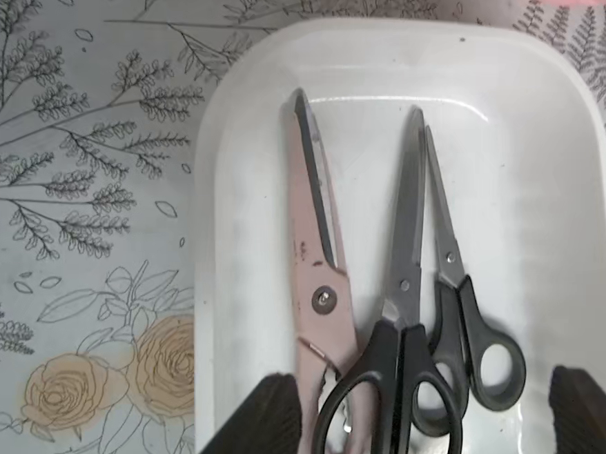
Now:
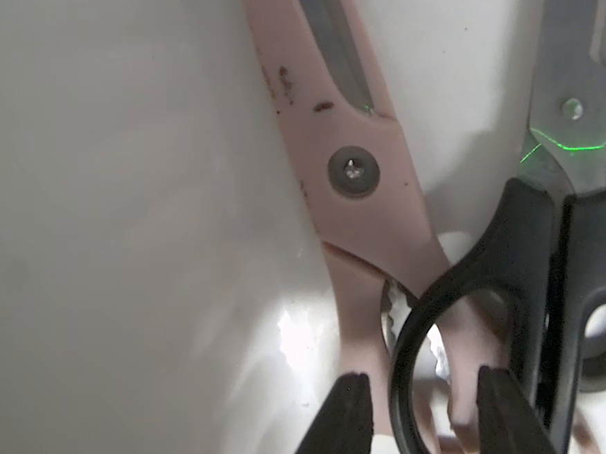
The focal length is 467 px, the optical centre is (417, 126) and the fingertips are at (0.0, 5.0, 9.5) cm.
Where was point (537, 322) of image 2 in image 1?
[390, 395]
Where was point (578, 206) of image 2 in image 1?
[408, 332]
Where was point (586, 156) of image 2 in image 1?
[411, 308]
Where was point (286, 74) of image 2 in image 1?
[304, 245]
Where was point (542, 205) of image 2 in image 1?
[392, 332]
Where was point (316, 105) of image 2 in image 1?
[314, 262]
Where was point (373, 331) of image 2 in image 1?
[314, 396]
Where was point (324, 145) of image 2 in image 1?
[314, 283]
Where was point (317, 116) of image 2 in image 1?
[313, 268]
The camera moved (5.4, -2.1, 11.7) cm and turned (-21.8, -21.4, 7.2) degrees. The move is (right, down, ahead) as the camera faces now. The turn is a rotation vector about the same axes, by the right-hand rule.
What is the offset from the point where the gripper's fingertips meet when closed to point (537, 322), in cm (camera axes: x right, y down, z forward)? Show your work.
Match in image 1: (390, 395)
Lens distortion: small, but non-square pixels can throw off triangulation
Estimated depth ~ 10.3 cm
Right of the camera ~ 2.6 cm
Down from the camera ~ 4.1 cm
Offset = (right, down, depth) - fingertips = (2.6, 4.1, 10.3) - (0.0, 5.0, 9.5) = (2.6, -0.9, 0.8) cm
Between the fingers? maybe
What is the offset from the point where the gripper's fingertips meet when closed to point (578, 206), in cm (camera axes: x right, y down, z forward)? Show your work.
Match in image 1: (408, 332)
Lens distortion: small, but non-square pixels can throw off triangulation
Estimated depth ~ 10.3 cm
Right of the camera = (x - centre x) * depth / focal length = (578 - 417) * 10.3 / 467 = 3.6 cm
Down from the camera = (y - centre y) * depth / focal length = (206 - 126) * 10.3 / 467 = 1.8 cm
Offset = (right, down, depth) - fingertips = (3.6, 1.8, 10.3) - (0.0, 5.0, 9.5) = (3.6, -3.2, 0.8) cm
Between the fingers? no
